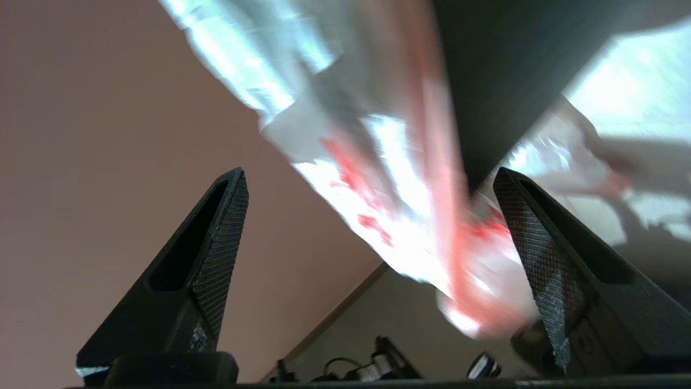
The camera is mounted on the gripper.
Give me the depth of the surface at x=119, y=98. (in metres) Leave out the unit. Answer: 0.671
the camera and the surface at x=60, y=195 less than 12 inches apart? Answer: no
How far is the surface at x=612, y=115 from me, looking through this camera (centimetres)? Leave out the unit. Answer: 37.8
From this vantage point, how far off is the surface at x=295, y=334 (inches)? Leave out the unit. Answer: 33.3
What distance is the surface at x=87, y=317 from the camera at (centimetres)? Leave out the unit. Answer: 71.8
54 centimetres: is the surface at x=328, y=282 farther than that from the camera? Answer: yes
